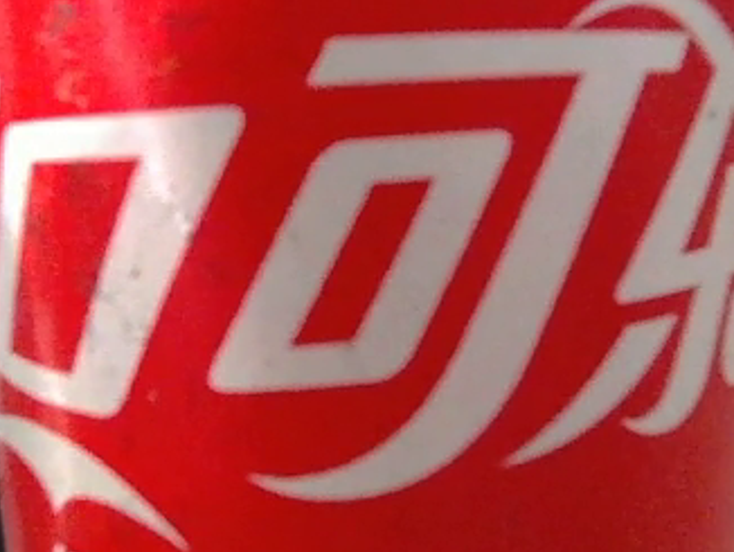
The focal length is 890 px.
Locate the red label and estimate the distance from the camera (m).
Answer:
[379,309], 0.047 m

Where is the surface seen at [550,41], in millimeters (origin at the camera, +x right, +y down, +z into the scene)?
(10, -12, 47)

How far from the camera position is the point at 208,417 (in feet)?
0.16

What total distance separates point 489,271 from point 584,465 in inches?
0.50

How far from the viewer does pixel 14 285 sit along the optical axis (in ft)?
0.17

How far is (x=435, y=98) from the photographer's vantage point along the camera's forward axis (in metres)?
0.05

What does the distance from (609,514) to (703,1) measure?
0.03 meters

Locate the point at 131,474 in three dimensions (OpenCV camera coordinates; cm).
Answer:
(-1.3, 1.1, 5.0)

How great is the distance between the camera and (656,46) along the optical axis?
1.96 inches

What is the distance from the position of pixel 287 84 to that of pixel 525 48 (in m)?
0.01

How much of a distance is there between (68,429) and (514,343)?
0.03 m

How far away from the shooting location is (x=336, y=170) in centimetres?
4.6

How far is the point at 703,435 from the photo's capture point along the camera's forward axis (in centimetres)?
5.6

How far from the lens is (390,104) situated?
0.05 meters

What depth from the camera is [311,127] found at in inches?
1.82
